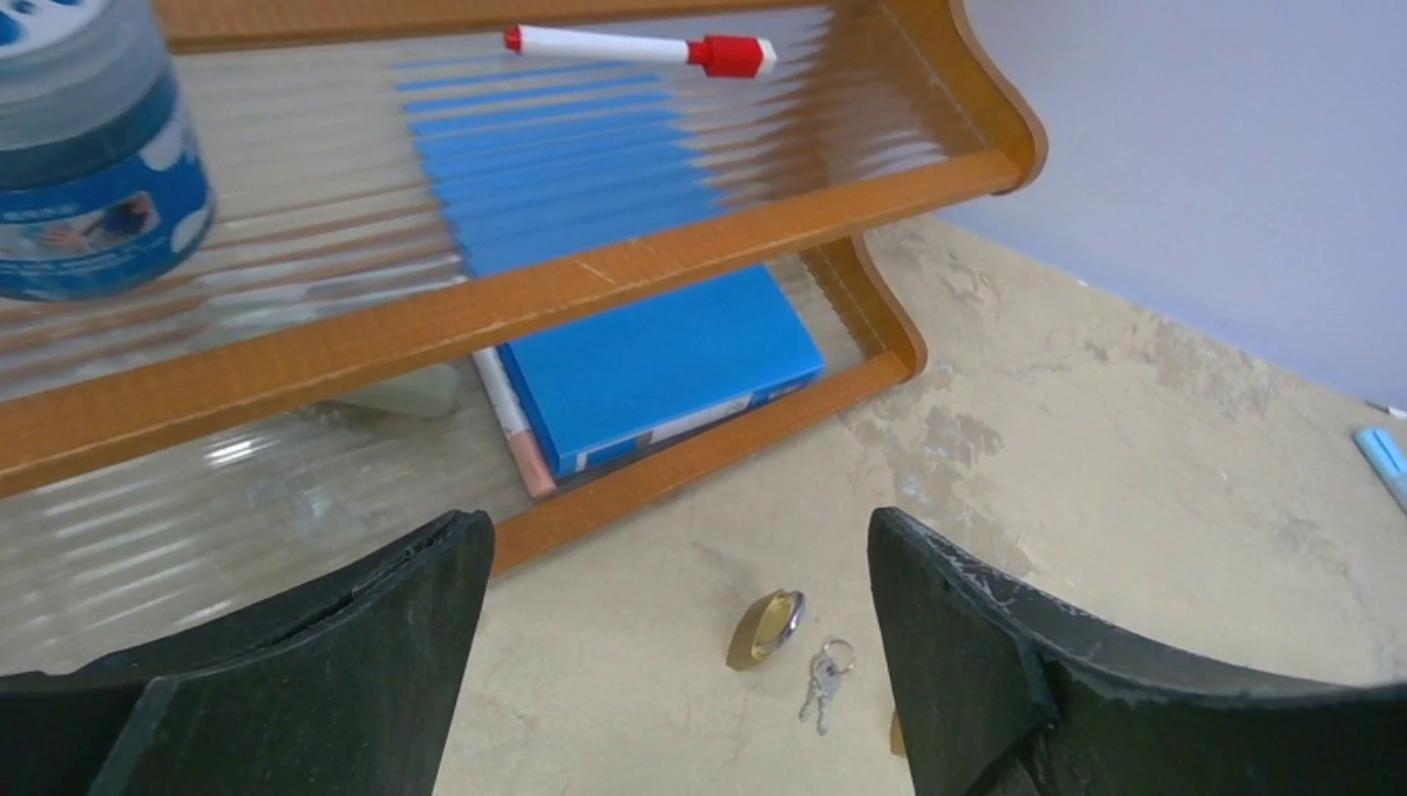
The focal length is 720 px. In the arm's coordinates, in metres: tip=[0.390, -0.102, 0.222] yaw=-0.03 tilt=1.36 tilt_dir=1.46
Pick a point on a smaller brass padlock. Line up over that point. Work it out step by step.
Smaller brass padlock: at (769, 622)
Where the gripper would land: (530, 677)
Error right in the picture ≈ 0.102 m
Error up in the picture ≈ 0.025 m
Picture right, in the arm's axes = (cos(yaw), sin(yaw)) = (cos(-0.03), sin(-0.03)) = (1.000, -0.030)
Picture up, in the arm's axes = (-sin(yaw), cos(yaw)) = (0.030, 1.000)
Move = error right × picture right + error up × picture up = 0.102 × (1.000, -0.030) + 0.025 × (0.030, 1.000) = (0.103, 0.022) m
New position = tip + move = (0.390, -0.102) + (0.103, 0.022) = (0.493, -0.080) m
Length of the move = √(0.103² + 0.022²) = 0.105 m
Lined up already (within 0.02 m)? 0.105 ≥ 0.02, so no
